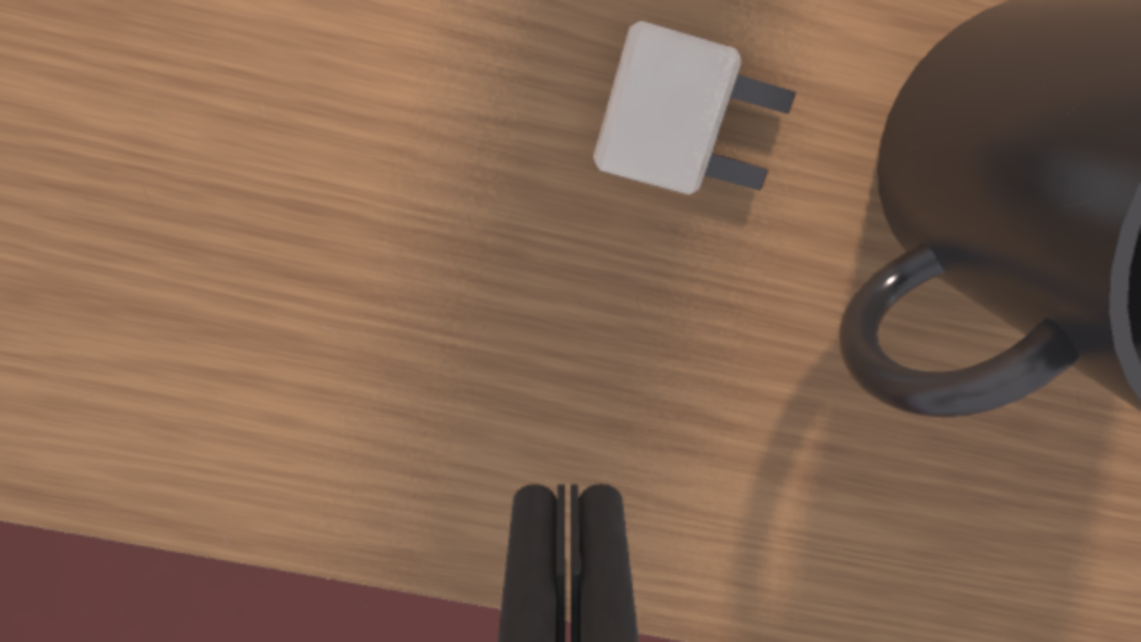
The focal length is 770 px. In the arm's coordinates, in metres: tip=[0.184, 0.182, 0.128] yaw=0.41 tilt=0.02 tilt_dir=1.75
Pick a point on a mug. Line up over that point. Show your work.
Mug: pixel (1015, 204)
Where the gripper would land: (565, 292)
Error right in the image ≈ 0.092 m
Error up in the image ≈ 0.043 m
Image right, in the arm's axes = (cos(yaw), sin(yaw)) = (cos(0.41), sin(0.41)) = (0.917, 0.399)
Image up, in the arm's axes = (-sin(yaw), cos(yaw)) = (-0.399, 0.917)
Move = error right × image right + error up × image up = 0.092 × (0.917, 0.399) + 0.043 × (-0.399, 0.917) = (0.067, 0.076) m
New position = tip + move = (0.184, 0.182) + (0.067, 0.076) = (0.251, 0.258) m
Length of the move = √(0.067² + 0.076²) = 0.101 m
Lined up already (within 0.02 m)? 0.101 ≥ 0.02, so no
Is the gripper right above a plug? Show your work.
Plug: pixel (678, 111)
Where the gripper would land: (565, 292)
Error right in the image ≈ 0.030 m
Error up in the image ≈ 0.057 m
Image right, in the arm's axes = (cos(yaw), sin(yaw)) = (cos(0.41), sin(0.41)) = (0.917, 0.399)
Image up, in the arm's axes = (-sin(yaw), cos(yaw)) = (-0.399, 0.917)
Move = error right × image right + error up × image up = 0.030 × (0.917, 0.399) + 0.057 × (-0.399, 0.917) = (0.005, 0.064) m
New position = tip + move = (0.184, 0.182) + (0.005, 0.064) = (0.189, 0.246) m
Length of the move = √(0.005² + 0.064²) = 0.064 m
Lined up (within 0.02 m)? 0.064 ≥ 0.02, so no
